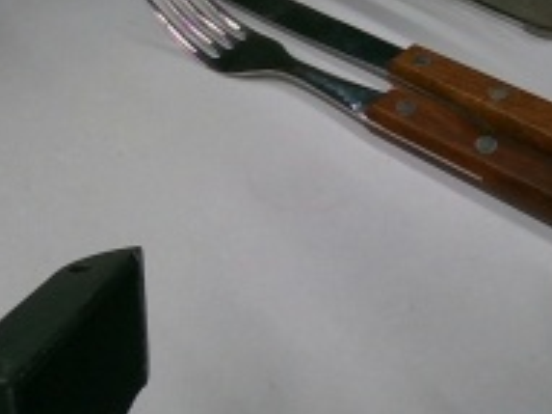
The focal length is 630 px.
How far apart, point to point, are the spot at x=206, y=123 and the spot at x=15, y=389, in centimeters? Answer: about 14.5 cm
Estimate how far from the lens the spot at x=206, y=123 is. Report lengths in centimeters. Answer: about 20.1 cm
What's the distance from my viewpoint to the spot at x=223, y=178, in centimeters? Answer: about 18.3 cm
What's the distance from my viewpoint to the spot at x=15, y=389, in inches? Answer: about 2.5 in
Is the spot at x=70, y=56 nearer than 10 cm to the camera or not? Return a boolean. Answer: false
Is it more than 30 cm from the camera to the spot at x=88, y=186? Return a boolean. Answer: false
